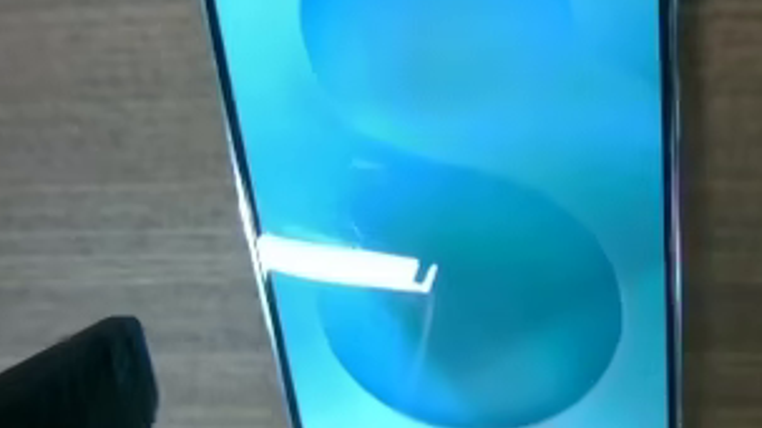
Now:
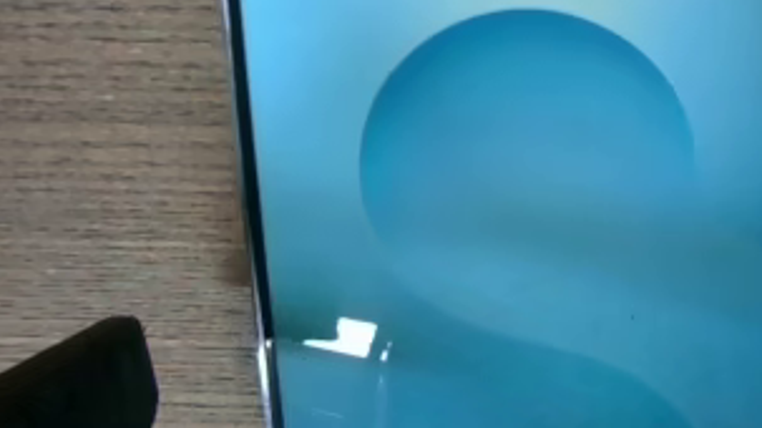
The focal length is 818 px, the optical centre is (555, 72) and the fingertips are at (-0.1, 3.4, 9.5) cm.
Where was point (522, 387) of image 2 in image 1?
[453, 209]
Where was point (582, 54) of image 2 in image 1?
out of view
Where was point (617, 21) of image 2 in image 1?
out of view
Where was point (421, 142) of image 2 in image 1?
[350, 3]
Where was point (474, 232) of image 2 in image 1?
[399, 77]
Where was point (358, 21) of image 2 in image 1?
out of view
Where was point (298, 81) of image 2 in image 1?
out of view
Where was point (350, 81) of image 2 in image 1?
out of view
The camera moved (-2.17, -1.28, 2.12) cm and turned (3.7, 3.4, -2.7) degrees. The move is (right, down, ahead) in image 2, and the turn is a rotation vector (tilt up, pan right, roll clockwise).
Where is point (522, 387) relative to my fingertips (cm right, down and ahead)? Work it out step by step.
In image 1: (453, 209)
Lens distortion: small
Corrected for the turn = (453, 209) rotated by (-3.7, -3.4, 2.7) degrees = (394, 259)
Disparity in x = 394 - 522 = -128 px
Pixels from centre = 394 - 555 = -161 px
Depth = (focal length * move right - pixels from centre * move ahead) / disparity = (818 * (-2.17) - (-161) * 2.12) / (-128) = (-1775.06 - (-341.32)) / (-128) = -1433.74 / (-128) = 11.2 cm
Right of the camera = (x - centre x) * depth / focal length = (522 - 555) * 11.2 / 818 = -0.5 cm
Down from the camera = (y - centre y) * depth / focal length = (387 - 72) * 11.2 / 818 = 4.3 cm
Offset = (right, down, depth) - fingertips = (-0.5, 4.3, 11.2) - (-0.1, 3.4, 9.5) = (-0.4, 0.9, 1.7) cm
Would closing now pinch that exact spot? maybe
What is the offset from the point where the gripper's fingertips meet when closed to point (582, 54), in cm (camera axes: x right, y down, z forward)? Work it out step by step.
In image 1: out of view, so can't triangulate
Estimated depth ≈ 9.9 cm
Right of the camera = (x - centre x) * depth / focal length = (582 - 555) * 9.9 / 818 = 0.3 cm
Down from the camera = (y - centre y) * depth / focal length = (54 - 72) * 9.9 / 818 = -0.2 cm
Offset = (right, down, depth) - fingertips = (0.3, -0.2, 9.9) - (-0.1, 3.4, 9.5) = (0.4, -3.6, 0.4) cm
Would closing now pinch that exact spot? no
